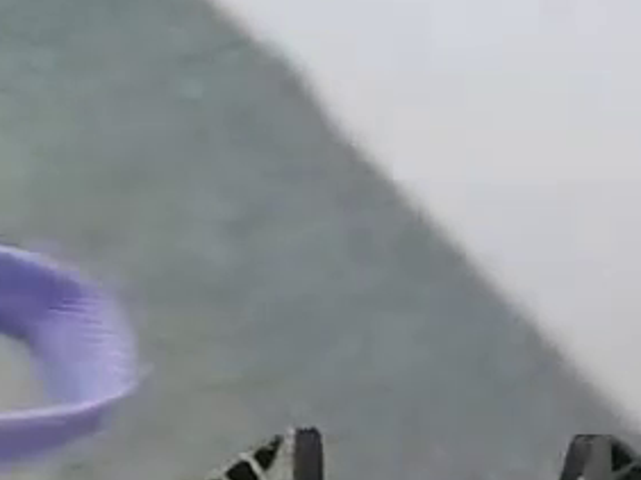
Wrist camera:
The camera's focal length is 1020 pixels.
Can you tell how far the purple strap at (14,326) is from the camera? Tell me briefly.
18.9 cm or so.

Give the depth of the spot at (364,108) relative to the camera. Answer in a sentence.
That's 53.9 cm.

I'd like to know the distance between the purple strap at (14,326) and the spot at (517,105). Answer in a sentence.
My estimate is 33.1 cm.

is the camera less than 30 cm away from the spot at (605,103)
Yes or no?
no

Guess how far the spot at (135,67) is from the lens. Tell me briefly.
Looks like 52.3 cm.

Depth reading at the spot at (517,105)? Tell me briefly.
Depth: 47.5 cm.

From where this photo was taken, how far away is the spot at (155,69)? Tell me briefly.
Looks like 52.8 cm.

